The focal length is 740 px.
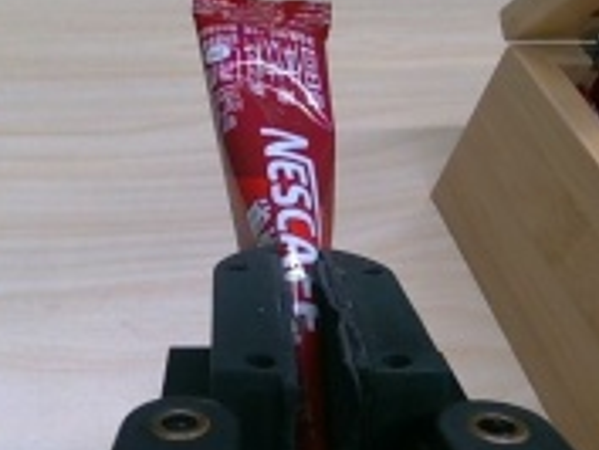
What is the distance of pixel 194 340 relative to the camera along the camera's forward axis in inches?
9.41

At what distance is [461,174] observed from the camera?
289 mm

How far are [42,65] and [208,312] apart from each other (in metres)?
0.145

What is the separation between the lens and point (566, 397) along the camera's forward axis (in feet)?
0.789

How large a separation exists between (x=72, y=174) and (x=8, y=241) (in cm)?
4.0

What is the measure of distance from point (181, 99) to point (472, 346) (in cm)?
15.9

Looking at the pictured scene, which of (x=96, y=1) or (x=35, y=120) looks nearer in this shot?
(x=35, y=120)

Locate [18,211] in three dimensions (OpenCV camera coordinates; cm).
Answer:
(-10.2, -0.5, 25.9)

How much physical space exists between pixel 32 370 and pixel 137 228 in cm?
6.8

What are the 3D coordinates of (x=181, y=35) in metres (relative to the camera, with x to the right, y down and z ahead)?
(-0.057, -0.089, 0.352)

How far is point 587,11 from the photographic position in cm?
24.5

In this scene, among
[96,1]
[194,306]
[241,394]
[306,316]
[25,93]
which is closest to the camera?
[241,394]

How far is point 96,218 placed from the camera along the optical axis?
26.6 cm

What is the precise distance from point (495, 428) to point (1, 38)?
0.311m

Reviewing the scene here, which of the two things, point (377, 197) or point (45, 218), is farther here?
point (377, 197)

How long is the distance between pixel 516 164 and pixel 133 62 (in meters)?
0.172

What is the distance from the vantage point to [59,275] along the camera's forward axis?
0.802ft

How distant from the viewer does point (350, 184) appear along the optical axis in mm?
306

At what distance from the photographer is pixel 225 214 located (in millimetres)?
280

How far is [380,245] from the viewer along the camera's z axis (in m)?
0.286

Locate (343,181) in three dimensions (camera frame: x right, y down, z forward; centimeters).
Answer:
(1.7, -1.8, 30.7)

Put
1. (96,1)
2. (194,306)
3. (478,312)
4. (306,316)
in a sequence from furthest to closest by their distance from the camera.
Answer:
1. (96,1)
2. (478,312)
3. (194,306)
4. (306,316)

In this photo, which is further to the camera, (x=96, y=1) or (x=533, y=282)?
(x=96, y=1)
